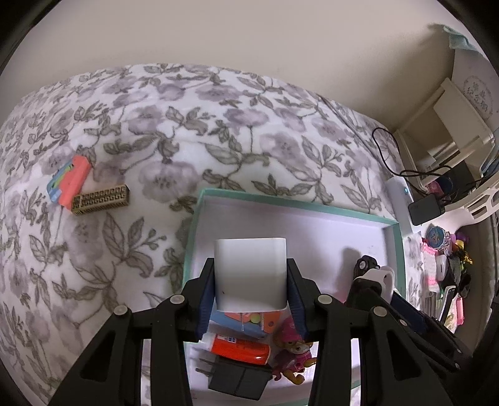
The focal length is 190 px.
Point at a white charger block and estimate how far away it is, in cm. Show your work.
Position in the image: (250, 275)
Edge pixels: (214, 276), (286, 274)
Size in the image = √((286 − 214)² + (276 − 274)²) = 72 px
True size ≈ 4.0 cm
Depth = focal length × true size ÷ size in the image = 190 × 4.0 ÷ 72 = 10.6 cm
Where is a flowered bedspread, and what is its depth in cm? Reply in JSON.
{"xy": [187, 125], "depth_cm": 23.7}
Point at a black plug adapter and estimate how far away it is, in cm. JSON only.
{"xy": [239, 379], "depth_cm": 12.3}
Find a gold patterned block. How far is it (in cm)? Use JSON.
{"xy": [100, 204], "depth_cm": 16.5}
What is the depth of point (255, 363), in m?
0.134
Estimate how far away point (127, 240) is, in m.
0.174
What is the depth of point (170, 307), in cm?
7.2
